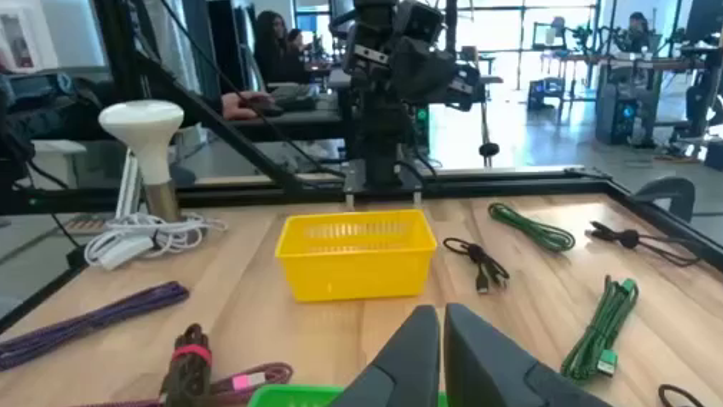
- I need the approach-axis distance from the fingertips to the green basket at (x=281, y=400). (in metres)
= 0.114
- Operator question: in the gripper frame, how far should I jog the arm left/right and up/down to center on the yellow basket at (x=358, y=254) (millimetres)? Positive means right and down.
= (-47, 104)
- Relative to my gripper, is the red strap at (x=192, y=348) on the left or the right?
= left
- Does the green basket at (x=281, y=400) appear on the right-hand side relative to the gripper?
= no
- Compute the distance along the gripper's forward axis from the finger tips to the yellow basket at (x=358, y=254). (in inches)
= 11.9
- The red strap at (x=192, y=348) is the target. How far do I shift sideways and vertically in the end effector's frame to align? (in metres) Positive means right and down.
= (-0.160, 0.134)
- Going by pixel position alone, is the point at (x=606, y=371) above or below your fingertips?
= below
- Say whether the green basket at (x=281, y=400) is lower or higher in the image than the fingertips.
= lower
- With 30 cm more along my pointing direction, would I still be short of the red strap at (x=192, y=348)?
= no
